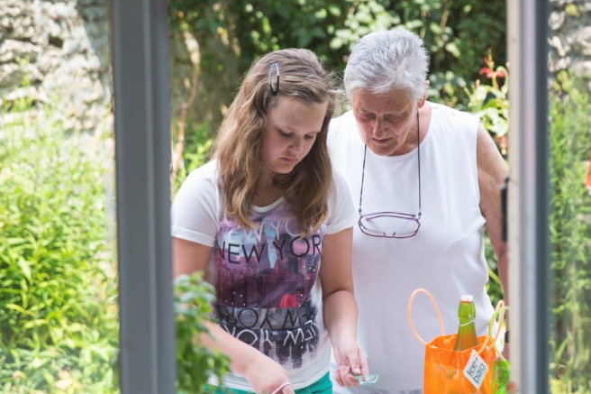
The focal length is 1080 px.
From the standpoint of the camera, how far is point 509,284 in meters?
2.04

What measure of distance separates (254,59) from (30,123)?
443cm

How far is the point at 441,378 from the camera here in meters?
2.36

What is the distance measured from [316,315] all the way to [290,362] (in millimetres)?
164

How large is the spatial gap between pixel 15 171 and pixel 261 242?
3.65ft

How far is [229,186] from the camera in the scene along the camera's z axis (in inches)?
112

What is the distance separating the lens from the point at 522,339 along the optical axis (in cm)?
198

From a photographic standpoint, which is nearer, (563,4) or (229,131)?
(563,4)

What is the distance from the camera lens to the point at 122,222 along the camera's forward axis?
5.91ft

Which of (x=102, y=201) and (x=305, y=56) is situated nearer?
(x=102, y=201)

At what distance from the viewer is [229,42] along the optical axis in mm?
6243

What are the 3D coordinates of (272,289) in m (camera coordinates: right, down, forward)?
(-0.06, 0.25, 2.88)

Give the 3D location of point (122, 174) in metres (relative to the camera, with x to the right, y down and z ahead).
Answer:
(-0.28, -0.04, 1.79)

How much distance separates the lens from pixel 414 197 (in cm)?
331

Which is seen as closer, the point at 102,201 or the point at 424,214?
the point at 102,201

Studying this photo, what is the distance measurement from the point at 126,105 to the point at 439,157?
171cm

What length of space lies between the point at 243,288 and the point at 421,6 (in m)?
3.68

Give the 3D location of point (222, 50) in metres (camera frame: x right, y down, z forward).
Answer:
(-0.42, -0.85, 6.24)

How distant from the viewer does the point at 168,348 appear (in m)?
1.88

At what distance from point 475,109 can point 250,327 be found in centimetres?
320

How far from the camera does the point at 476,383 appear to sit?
2.33m
